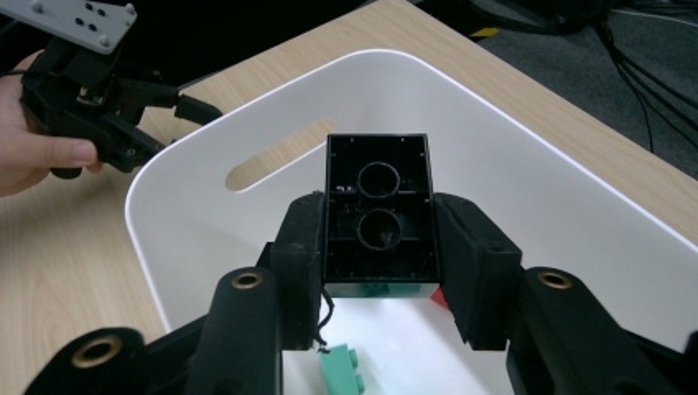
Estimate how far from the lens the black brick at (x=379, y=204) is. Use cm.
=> 10.2 centimetres
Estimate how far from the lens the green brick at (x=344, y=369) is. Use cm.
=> 22.6 centimetres
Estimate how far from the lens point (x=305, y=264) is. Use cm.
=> 7.1 centimetres
